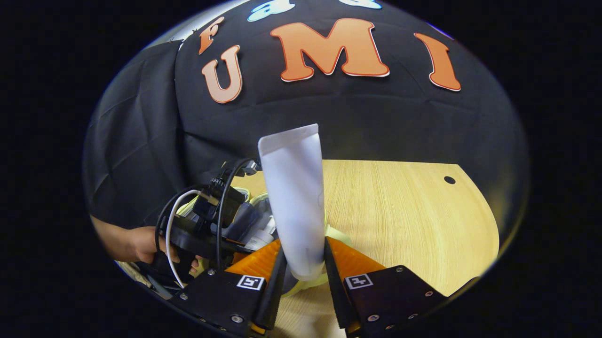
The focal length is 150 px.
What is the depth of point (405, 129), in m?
0.427
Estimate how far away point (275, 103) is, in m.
0.512
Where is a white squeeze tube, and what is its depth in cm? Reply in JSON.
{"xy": [289, 148], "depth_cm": 7.7}
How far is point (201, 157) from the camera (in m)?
0.799
